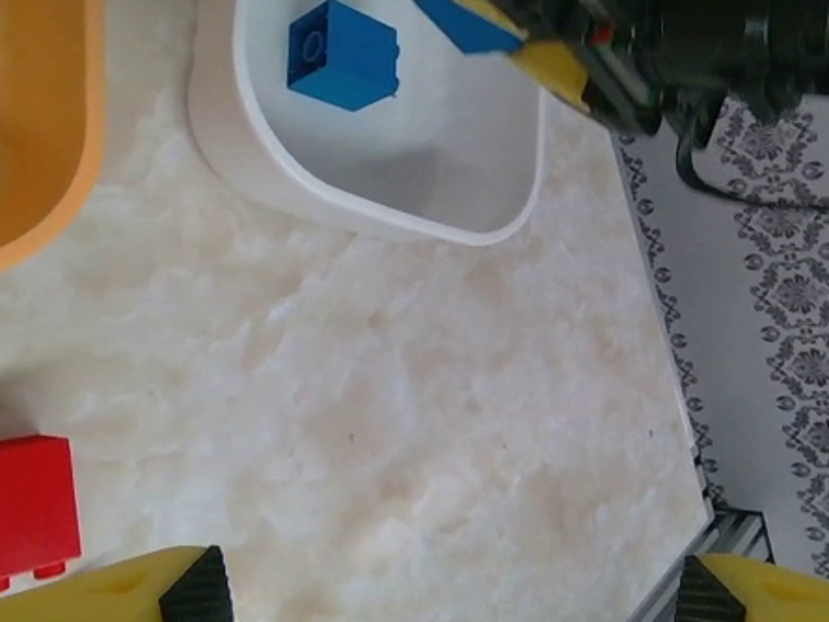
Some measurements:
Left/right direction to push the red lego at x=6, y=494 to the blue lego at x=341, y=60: right.
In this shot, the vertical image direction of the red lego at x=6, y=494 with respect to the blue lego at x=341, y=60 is down.
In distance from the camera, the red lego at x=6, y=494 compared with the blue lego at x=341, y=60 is closer.
